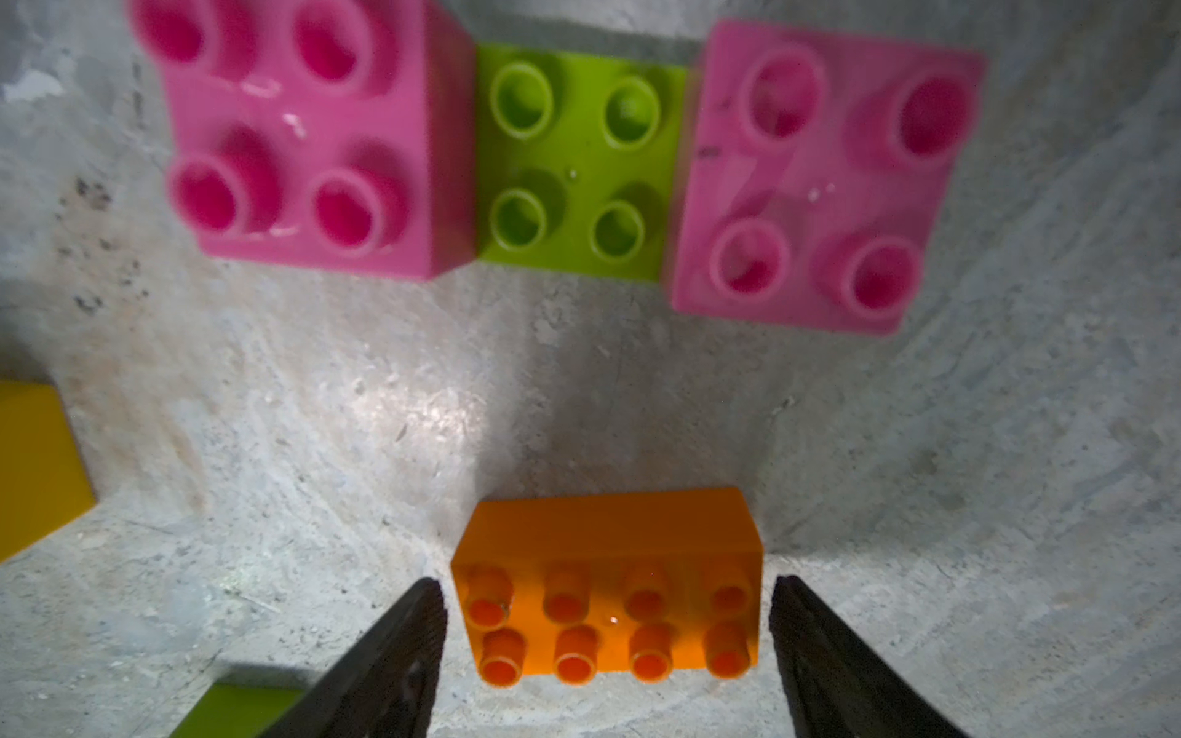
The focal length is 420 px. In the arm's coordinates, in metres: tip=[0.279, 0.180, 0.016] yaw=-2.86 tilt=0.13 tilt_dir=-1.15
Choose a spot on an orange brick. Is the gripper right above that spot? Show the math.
Orange brick: at (608, 595)
Spot straight below the gripper: (603, 601)
Error right in the picture ≈ 0.001 m
Error up in the picture ≈ 0.008 m
Picture right, in the arm's axes = (cos(yaw), sin(yaw)) = (cos(-2.86), sin(-2.86)) = (-0.961, -0.278)
Picture up, in the arm's axes = (-sin(yaw), cos(yaw)) = (0.278, -0.961)
Move = error right × picture right + error up × picture up = 0.001 × (-0.961, -0.278) + 0.008 × (0.278, -0.961) = (0.001, -0.008) m
Goal = tip + move = (0.279, 0.180) + (0.001, -0.008) = (0.280, 0.172) m
Distance to move = √(0.001² + (-0.008)²) = 0.008 m
Lined up (within 0.02 m)? 0.008 < 0.02, so yes
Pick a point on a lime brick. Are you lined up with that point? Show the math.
Lime brick: at (579, 166)
Spot straight below the gripper: (603, 601)
Error right in the picture ≈ -0.004 m
Error up in the picture ≈ 0.086 m
Picture right, in the arm's axes = (cos(yaw), sin(yaw)) = (cos(-2.86), sin(-2.86)) = (-0.961, -0.278)
Picture up, in the arm's axes = (-sin(yaw), cos(yaw)) = (0.278, -0.961)
Move = error right × picture right + error up × picture up = -0.004 × (-0.961, -0.278) + 0.086 × (0.278, -0.961) = (0.028, -0.082) m
Goal = tip + move = (0.279, 0.180) + (0.028, -0.082) = (0.307, 0.098) m
Distance to move = √(0.028² + (-0.082)²) = 0.087 m
Lined up (within 0.02 m)? 0.087 ≥ 0.02, so no
